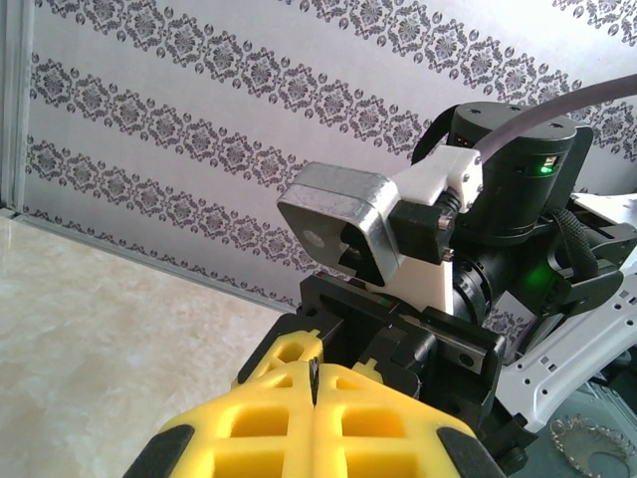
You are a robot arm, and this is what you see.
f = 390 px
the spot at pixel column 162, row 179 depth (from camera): 671 millimeters
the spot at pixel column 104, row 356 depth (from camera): 471 millimeters
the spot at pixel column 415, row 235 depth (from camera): 136 millimeters
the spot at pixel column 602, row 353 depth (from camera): 401 millimeters
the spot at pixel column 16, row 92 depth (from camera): 600 millimeters
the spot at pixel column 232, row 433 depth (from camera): 69 millimeters
